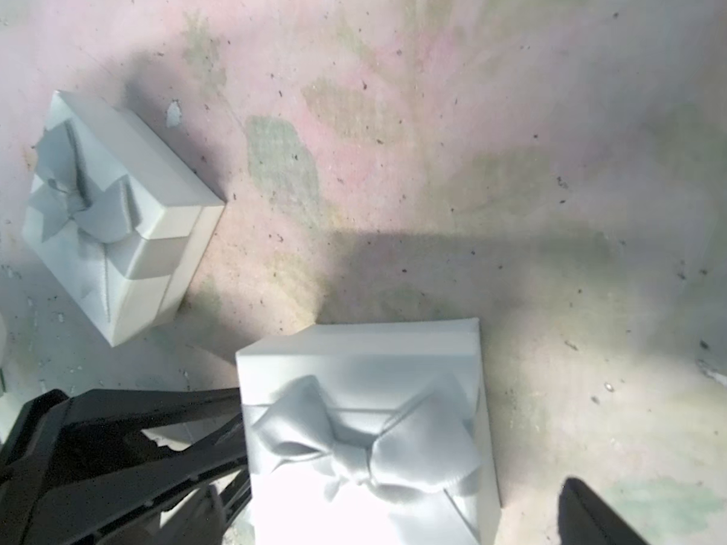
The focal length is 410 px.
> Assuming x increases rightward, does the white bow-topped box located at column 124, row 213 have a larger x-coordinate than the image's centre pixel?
no
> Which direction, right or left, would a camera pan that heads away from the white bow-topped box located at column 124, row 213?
right
